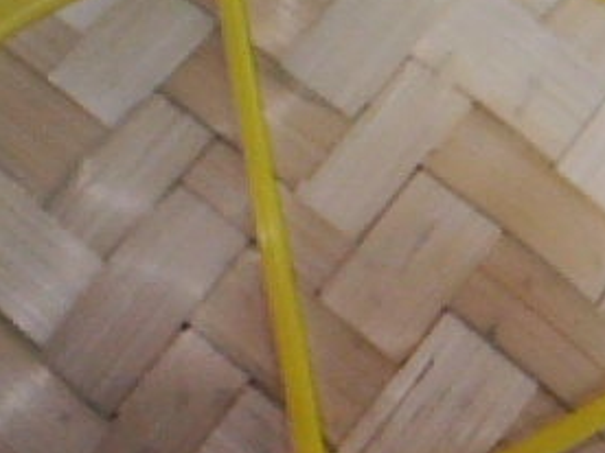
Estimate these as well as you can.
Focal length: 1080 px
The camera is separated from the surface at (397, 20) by 173 mm.
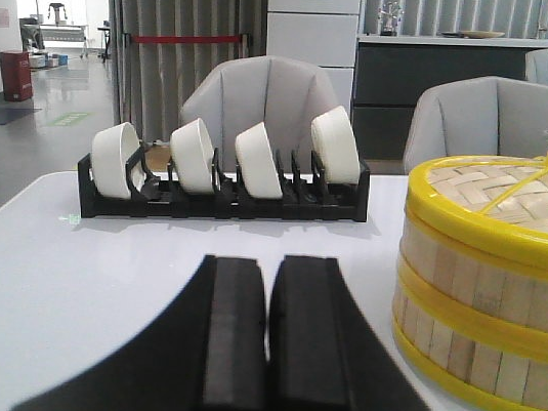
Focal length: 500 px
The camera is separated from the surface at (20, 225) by 660 mm.
